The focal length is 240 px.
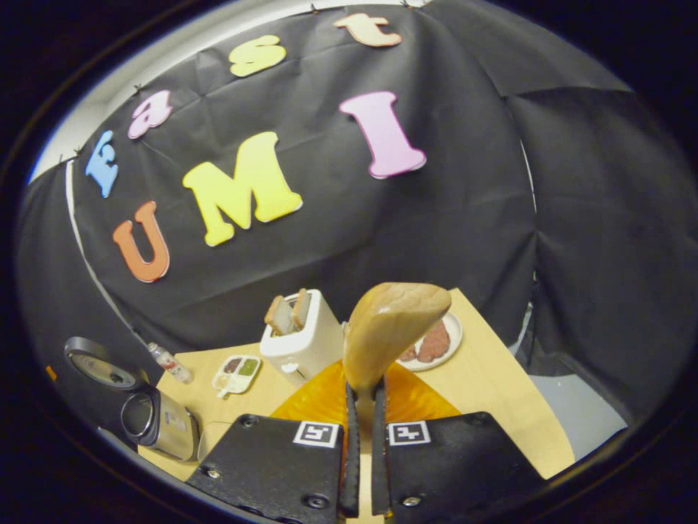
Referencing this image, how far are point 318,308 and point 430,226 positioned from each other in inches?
18.28

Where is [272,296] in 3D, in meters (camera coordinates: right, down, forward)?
(-0.271, 0.137, 0.789)

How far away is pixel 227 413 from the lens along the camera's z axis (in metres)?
0.429

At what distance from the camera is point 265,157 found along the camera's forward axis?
63.9 cm

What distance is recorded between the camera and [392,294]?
86 mm

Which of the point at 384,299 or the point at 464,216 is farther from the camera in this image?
the point at 464,216

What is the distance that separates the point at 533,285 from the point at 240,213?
121.1 centimetres

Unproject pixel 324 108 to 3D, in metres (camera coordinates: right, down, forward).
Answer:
(-0.083, -0.544, 0.583)

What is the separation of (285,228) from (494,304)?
2.874ft

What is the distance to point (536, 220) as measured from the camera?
663 millimetres

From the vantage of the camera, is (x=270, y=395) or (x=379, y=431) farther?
(x=270, y=395)

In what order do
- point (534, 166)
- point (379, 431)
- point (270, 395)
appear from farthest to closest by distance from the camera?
1. point (534, 166)
2. point (270, 395)
3. point (379, 431)

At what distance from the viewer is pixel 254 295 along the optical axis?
78.1 cm

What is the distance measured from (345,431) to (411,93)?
33.60 inches

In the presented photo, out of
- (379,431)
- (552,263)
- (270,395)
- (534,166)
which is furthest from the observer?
(552,263)

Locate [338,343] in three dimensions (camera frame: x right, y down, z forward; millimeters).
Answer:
(-27, 224, 542)

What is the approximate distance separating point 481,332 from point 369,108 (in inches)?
30.36

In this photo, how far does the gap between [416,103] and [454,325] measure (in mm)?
744

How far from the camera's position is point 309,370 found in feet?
1.425

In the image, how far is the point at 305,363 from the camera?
42.6 cm

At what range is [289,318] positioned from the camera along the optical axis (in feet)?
1.716

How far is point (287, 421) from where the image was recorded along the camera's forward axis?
0.213ft
